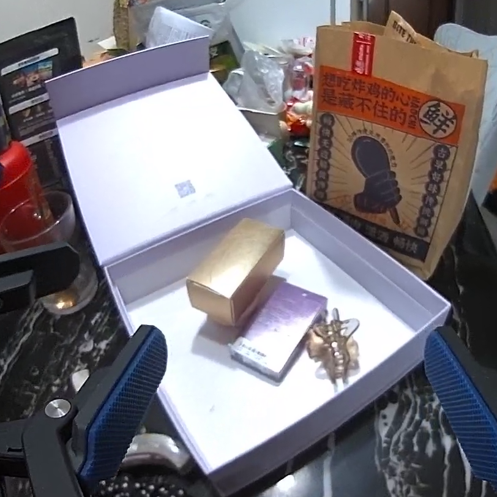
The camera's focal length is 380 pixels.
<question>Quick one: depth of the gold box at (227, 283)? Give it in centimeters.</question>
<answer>29.4 cm</answer>
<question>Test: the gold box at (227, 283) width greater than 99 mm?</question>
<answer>no</answer>
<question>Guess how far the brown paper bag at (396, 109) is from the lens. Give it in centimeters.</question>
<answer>30.3 cm</answer>
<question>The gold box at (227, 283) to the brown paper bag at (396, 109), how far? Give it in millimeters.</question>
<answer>202 mm</answer>
